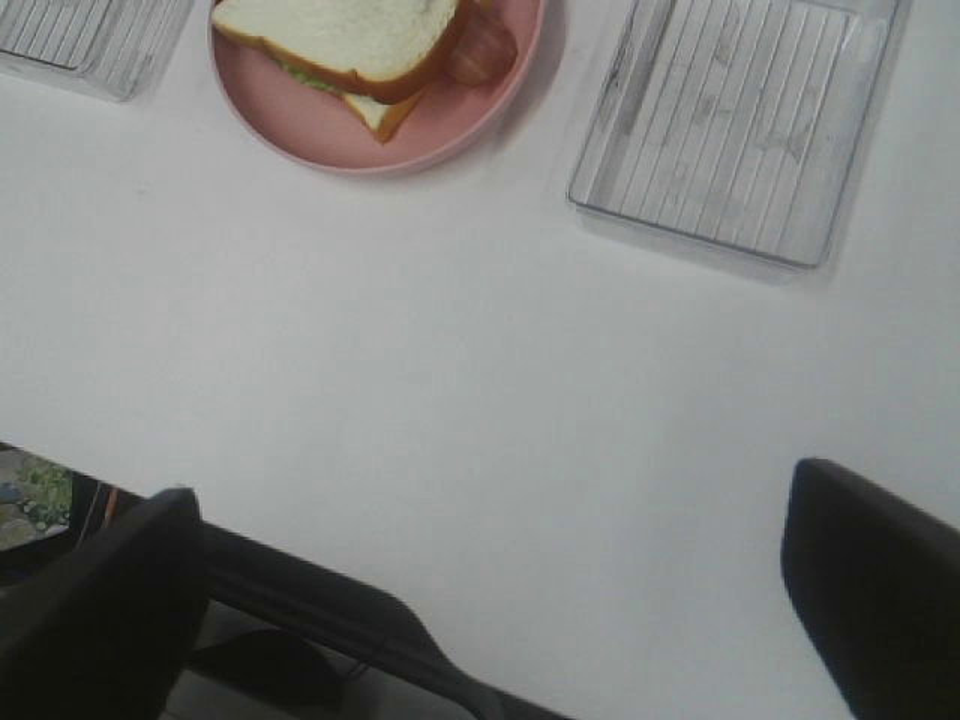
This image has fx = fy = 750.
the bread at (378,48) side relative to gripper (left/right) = Left.
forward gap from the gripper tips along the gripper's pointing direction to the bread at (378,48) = 0.34 m.
